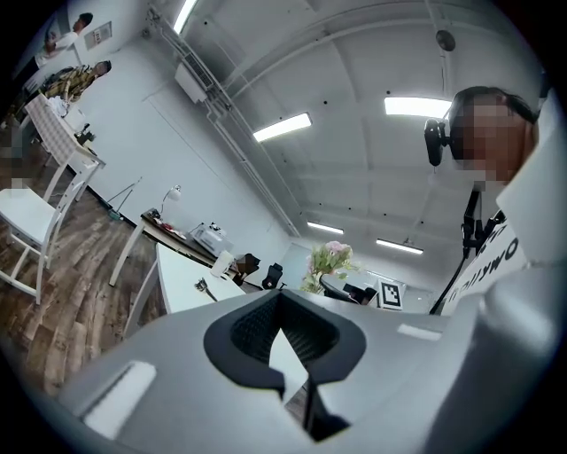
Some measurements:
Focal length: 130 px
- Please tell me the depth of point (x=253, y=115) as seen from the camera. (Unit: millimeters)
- 2658 mm
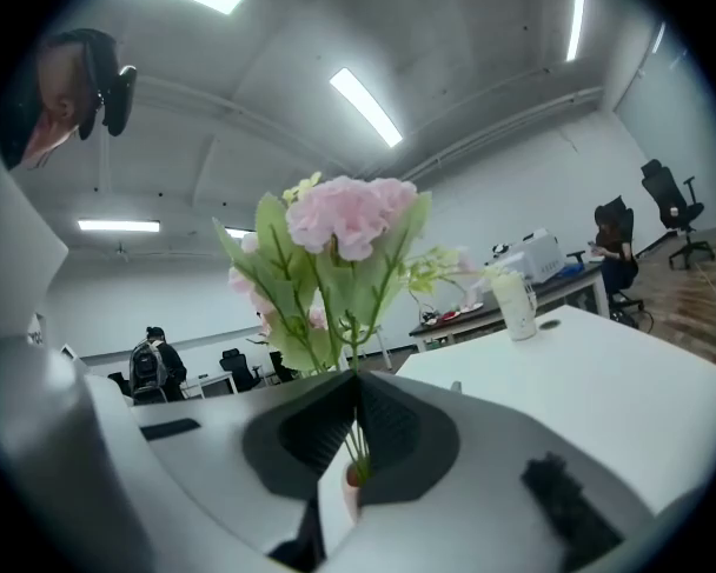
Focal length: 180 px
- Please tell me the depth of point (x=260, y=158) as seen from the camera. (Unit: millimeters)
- 1973 mm
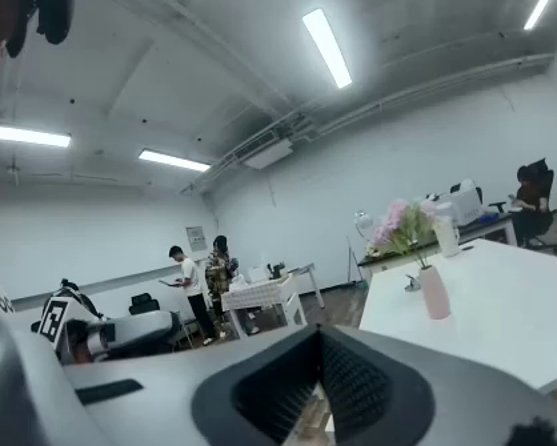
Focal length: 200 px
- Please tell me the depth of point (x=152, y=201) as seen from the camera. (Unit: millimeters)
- 4041 mm
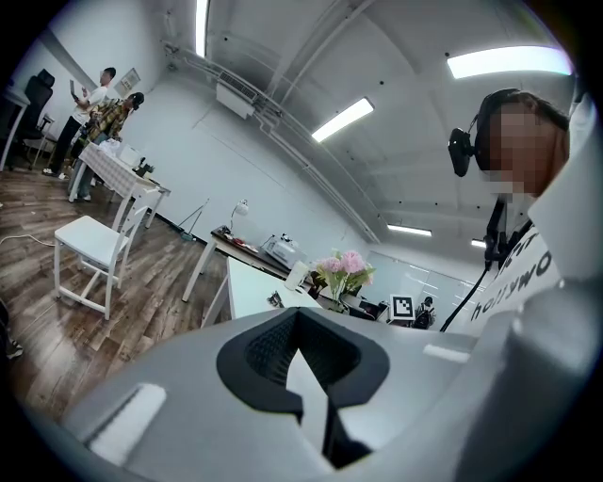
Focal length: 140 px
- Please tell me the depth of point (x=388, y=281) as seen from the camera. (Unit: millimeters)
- 4087 mm
